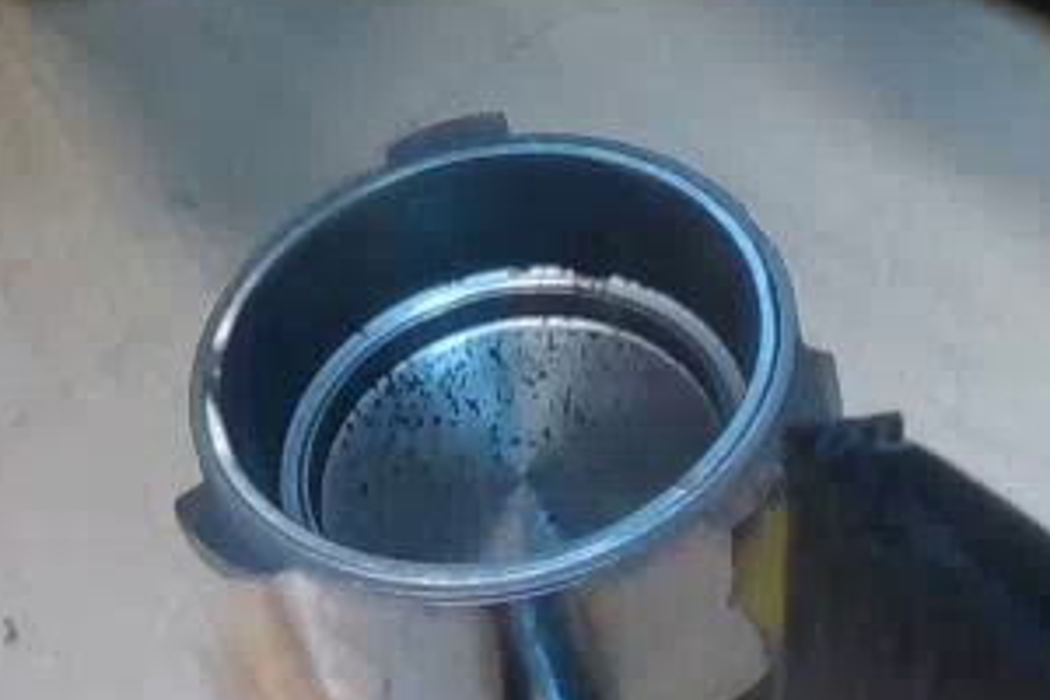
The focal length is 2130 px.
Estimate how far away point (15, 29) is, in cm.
30.7
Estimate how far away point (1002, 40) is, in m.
0.292
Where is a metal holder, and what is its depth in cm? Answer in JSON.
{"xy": [505, 379], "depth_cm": 22.6}
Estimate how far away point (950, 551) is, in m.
0.098
